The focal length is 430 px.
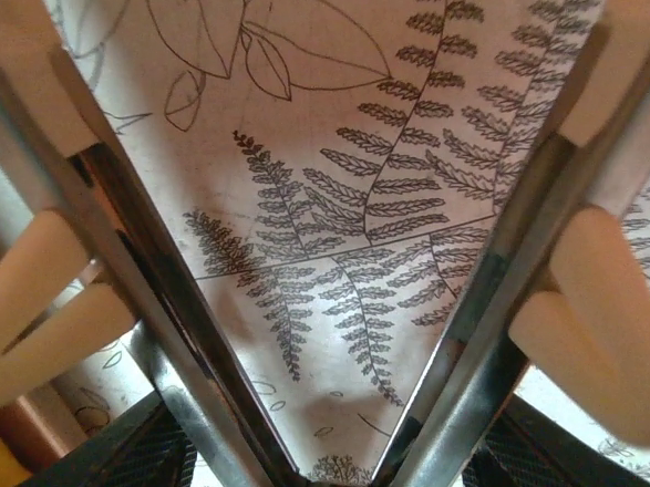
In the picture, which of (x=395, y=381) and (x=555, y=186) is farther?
(x=395, y=381)

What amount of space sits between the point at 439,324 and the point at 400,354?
0.039 ft

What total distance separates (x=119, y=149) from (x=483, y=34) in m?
0.061

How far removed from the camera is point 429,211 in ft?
0.278

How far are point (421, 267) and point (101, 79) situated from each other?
0.069 m

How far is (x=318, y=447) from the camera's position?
118 millimetres

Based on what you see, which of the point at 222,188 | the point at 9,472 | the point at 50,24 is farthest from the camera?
the point at 9,472

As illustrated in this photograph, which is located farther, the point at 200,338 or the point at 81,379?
the point at 81,379

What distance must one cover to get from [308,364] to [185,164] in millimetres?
54

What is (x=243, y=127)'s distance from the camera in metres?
0.077

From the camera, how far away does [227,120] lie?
7.6 cm

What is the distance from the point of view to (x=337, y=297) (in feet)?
0.308

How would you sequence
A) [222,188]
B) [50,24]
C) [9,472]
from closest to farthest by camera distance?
[50,24] < [222,188] < [9,472]

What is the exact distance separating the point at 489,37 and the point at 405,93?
0.016 m

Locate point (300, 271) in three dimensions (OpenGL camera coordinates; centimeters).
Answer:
(-0.5, -0.6, -9.1)

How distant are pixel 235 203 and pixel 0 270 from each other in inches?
1.57

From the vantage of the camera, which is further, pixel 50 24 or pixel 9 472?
pixel 9 472

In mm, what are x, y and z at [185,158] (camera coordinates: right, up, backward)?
(-26, 16, -79)

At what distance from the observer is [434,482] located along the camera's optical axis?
80 millimetres

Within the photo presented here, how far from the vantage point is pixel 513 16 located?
0.069 m

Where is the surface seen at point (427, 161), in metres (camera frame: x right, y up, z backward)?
(0.019, 0.015, -0.080)

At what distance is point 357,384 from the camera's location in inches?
4.19

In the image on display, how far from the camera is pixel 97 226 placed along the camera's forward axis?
0.195 ft
